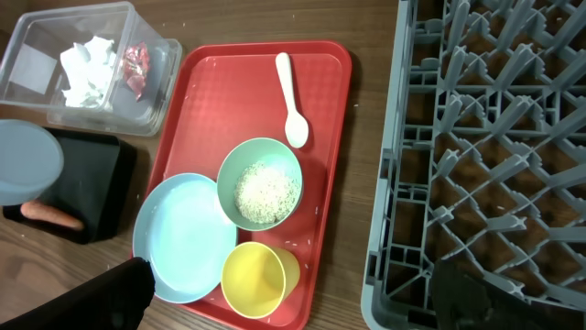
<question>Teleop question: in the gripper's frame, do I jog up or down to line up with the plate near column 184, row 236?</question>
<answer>In the end effector's frame, pointing straight at the plate near column 184, row 236 requires the gripper to move down.</answer>
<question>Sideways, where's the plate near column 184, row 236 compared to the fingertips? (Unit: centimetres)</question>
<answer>Should be 16.1 cm left.</answer>
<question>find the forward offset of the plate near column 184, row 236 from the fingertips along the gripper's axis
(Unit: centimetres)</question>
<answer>Estimated 28.8 cm.</answer>
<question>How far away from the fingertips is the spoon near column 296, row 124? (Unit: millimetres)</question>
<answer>The fingertips are 334 mm from the spoon near column 296, row 124.</answer>
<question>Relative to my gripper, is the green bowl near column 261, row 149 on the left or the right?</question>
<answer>Should be left.</answer>
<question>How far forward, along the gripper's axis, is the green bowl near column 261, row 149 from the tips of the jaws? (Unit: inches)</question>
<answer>About 11.9 in, forward only.</answer>
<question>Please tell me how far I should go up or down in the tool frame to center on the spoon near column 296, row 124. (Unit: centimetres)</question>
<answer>For the arm to point straight at the spoon near column 296, row 124, its up/down shift in the gripper's own frame is 5.1 cm down.</answer>
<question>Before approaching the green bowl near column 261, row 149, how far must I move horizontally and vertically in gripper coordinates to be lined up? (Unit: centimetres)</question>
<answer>Aligning the claw with the green bowl near column 261, row 149 in the gripper's frame takes 4.1 cm left and 7.8 cm down.</answer>
